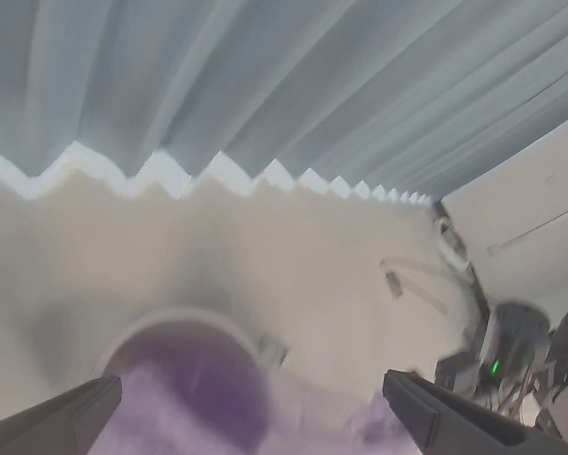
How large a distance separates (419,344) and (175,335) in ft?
3.709

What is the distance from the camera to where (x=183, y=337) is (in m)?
0.327

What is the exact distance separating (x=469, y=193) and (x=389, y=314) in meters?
1.585

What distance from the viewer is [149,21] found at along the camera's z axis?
31.5cm

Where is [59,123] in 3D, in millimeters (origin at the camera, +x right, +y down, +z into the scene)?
(-391, -191, 392)

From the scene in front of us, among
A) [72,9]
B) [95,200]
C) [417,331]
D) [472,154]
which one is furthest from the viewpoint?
[472,154]

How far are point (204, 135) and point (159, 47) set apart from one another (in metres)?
0.239

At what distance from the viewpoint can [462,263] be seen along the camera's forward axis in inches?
72.67

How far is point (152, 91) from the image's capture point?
402 millimetres

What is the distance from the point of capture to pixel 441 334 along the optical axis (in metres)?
1.312

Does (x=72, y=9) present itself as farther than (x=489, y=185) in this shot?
No

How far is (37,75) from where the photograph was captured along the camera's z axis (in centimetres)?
26.4

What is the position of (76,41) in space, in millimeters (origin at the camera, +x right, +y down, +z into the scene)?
(-278, -263, 286)

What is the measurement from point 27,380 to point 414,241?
169.0 centimetres

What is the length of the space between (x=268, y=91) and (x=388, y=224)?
3.538 feet

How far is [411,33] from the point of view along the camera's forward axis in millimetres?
469

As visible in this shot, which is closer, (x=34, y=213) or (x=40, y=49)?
(x=40, y=49)

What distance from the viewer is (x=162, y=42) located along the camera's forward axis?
34.1cm

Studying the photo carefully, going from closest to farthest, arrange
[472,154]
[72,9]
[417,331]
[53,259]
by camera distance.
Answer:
1. [72,9]
2. [53,259]
3. [417,331]
4. [472,154]

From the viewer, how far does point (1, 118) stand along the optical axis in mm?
305

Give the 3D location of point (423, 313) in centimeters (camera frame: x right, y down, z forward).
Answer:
(66.6, 39.7, 125.4)

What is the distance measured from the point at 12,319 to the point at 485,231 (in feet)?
8.707

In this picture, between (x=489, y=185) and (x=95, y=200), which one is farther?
(x=489, y=185)
